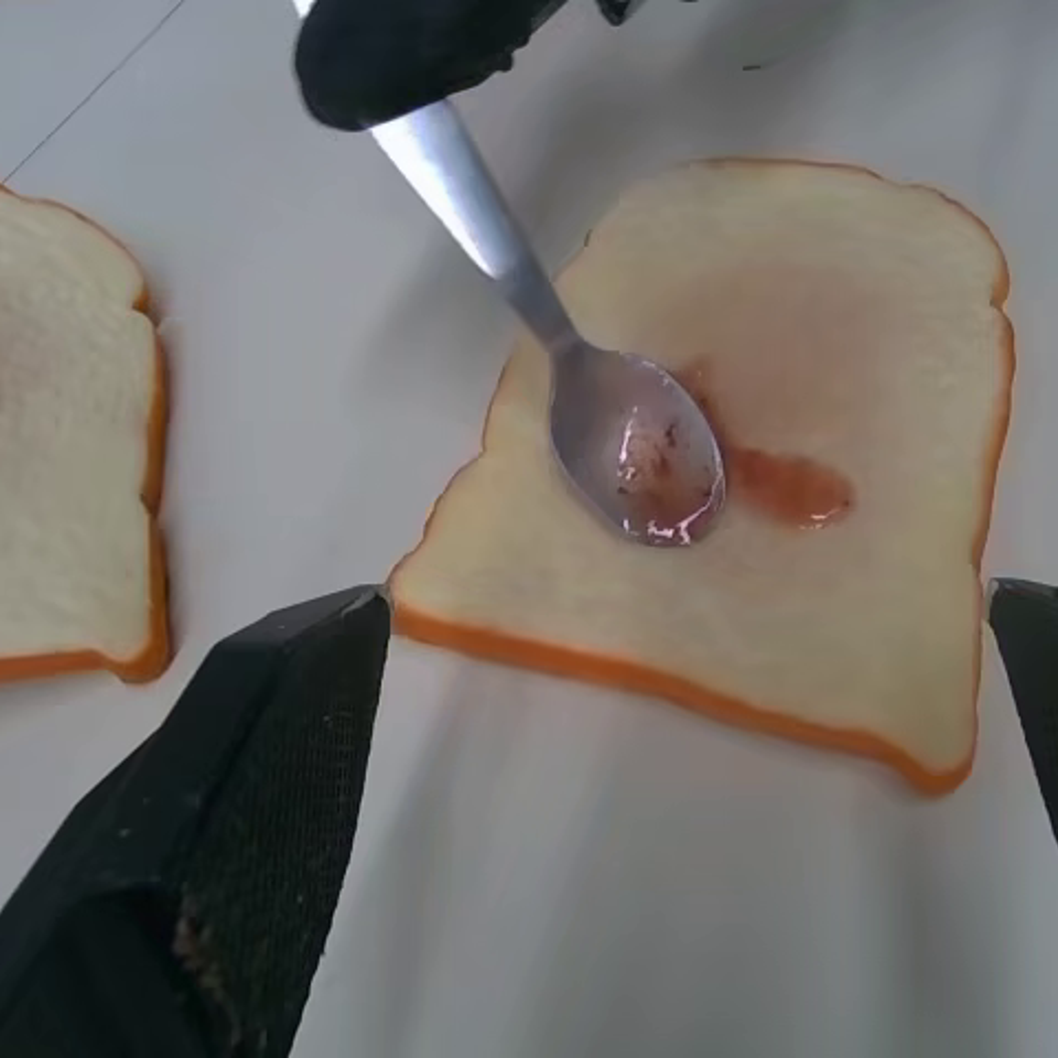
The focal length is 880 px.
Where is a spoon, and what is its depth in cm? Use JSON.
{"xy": [631, 439], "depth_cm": 17.6}
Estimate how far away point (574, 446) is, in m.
0.18
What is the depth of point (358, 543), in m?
0.19
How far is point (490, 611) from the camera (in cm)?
16.9
